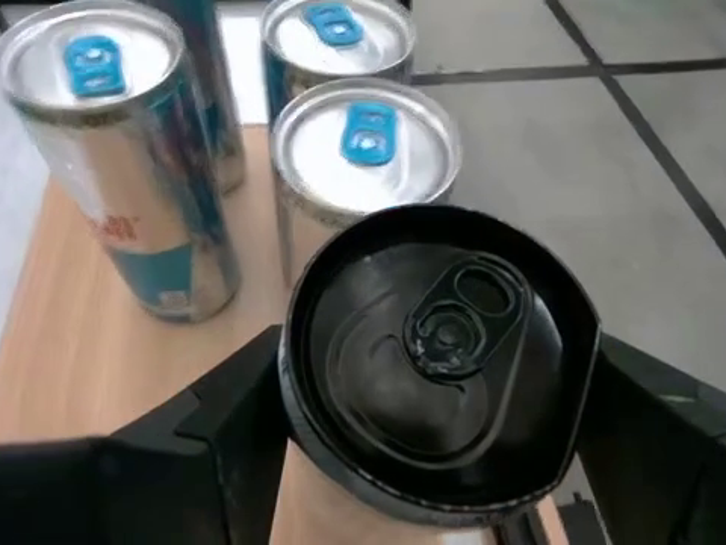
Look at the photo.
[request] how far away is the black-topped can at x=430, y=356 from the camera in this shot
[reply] 0.08 m
